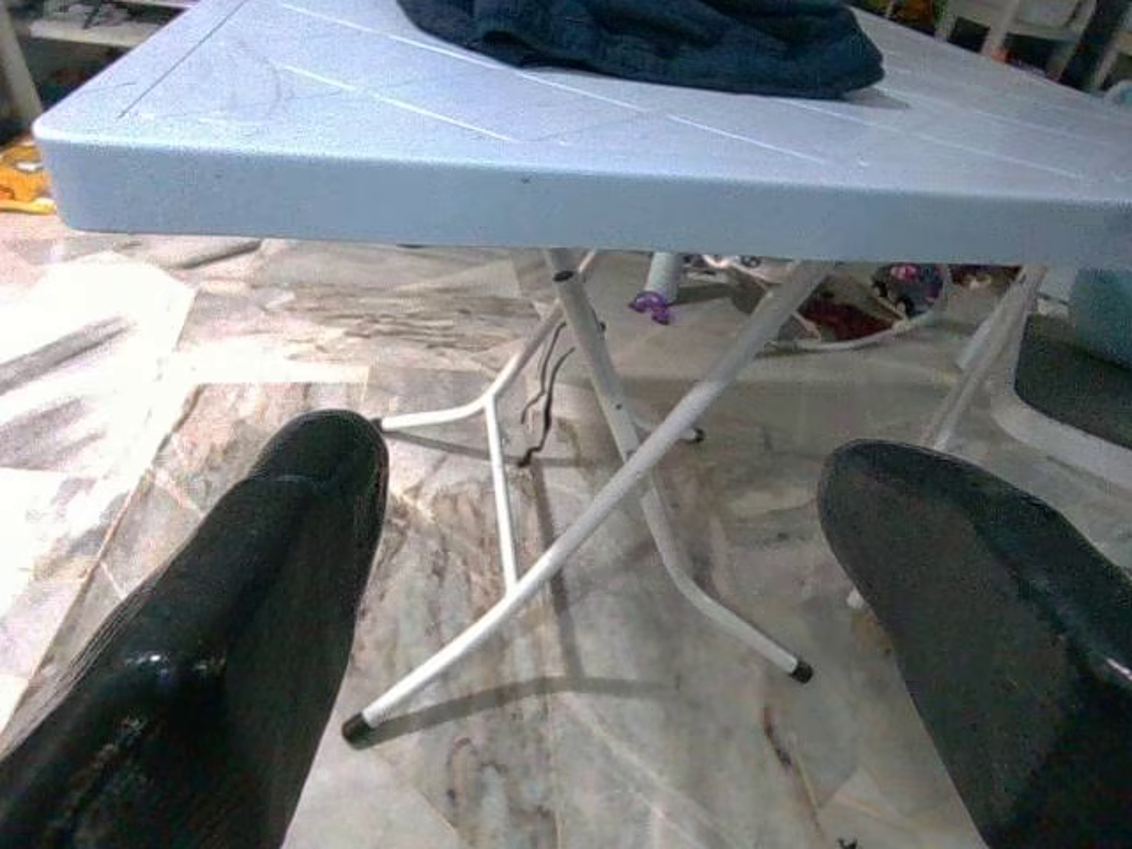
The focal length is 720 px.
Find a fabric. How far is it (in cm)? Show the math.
Pixel: (800, 48)
Edge pixels: (476, 49), (876, 49)
Size in the image = 876 − 476 = 400 px
Actual size ≈ 28.2 cm
Distance from the camera = focal length × actual size / size in the image = 720 × 28.2 / 400 = 50.8 cm
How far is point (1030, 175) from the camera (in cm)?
42.5
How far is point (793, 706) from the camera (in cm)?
96.4
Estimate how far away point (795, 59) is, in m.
0.504
